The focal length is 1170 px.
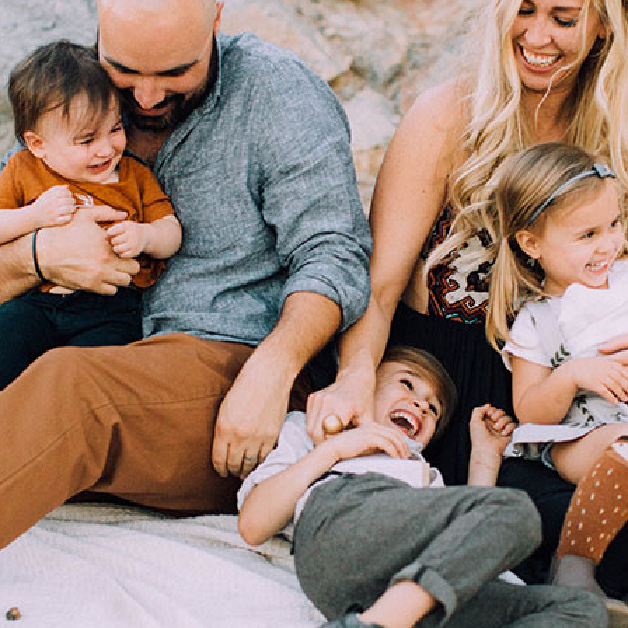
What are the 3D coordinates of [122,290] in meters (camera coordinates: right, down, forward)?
(-0.50, -0.06, 3.06)

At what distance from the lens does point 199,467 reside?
9.00ft

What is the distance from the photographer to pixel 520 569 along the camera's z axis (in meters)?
2.70

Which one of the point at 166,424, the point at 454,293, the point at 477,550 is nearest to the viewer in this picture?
the point at 477,550

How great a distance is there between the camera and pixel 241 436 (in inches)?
104

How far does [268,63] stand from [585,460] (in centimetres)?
130

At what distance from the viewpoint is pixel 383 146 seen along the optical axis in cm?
610

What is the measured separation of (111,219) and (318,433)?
78 centimetres

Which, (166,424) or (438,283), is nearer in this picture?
(166,424)

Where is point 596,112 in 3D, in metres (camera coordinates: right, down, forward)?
(0.75, -0.54, 3.08)

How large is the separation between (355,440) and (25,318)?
939 millimetres

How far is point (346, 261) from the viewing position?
295cm

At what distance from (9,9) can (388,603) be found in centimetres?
445

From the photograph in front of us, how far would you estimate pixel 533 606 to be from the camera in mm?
2314

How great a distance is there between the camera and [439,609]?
6.92ft

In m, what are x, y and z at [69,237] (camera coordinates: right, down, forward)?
(-0.60, -0.19, 2.86)

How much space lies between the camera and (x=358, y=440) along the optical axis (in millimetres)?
2504

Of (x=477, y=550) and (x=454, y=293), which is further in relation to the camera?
(x=454, y=293)

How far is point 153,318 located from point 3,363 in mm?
415

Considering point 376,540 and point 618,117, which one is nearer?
point 376,540

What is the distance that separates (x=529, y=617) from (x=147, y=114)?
157 cm

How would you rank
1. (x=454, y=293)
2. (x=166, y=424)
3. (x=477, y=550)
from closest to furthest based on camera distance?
(x=477, y=550) → (x=166, y=424) → (x=454, y=293)

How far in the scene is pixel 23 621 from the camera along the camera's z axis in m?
2.42
